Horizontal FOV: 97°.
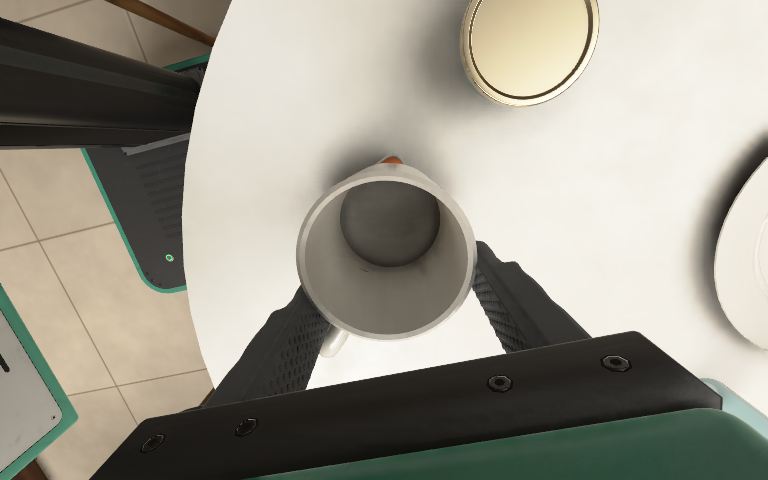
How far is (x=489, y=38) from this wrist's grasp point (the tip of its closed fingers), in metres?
0.185

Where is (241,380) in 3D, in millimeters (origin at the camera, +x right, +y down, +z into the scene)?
(-43, 43, 103)

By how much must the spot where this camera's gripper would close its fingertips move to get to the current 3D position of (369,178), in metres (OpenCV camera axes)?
(-0.013, -0.046, -0.045)

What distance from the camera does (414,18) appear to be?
289mm

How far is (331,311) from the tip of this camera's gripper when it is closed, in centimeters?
4.2

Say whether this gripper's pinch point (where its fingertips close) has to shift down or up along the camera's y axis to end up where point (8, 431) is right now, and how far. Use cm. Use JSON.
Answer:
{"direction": "down", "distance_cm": 11.7}

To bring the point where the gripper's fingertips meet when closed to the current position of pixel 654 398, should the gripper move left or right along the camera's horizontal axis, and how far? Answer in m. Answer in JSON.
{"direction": "right", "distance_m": 0.035}

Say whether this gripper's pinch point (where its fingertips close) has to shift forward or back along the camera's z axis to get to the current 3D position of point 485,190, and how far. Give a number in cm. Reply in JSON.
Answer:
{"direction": "forward", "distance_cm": 14.3}

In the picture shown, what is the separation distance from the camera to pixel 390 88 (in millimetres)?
305

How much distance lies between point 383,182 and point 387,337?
4.15 inches

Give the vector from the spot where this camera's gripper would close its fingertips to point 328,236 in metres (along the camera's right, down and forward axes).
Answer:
(-0.039, -0.023, 0.013)

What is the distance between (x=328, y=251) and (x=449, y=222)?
0.230 ft

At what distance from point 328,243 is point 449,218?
0.070m

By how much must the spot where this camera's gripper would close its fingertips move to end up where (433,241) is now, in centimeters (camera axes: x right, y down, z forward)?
(2.7, -2.0, 4.9)

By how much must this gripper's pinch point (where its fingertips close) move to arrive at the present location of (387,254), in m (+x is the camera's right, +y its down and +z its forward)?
(-0.004, -0.011, 0.053)

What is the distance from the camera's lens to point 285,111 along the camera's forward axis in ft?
1.028

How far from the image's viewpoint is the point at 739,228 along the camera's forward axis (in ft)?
1.023

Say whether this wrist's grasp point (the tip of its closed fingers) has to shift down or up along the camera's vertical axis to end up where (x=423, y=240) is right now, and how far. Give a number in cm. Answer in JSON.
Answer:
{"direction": "up", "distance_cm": 2.1}

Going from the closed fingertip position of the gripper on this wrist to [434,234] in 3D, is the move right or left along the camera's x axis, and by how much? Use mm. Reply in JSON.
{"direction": "right", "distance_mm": 28}

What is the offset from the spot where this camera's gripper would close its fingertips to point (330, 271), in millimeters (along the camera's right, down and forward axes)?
(-36, -4, 1)
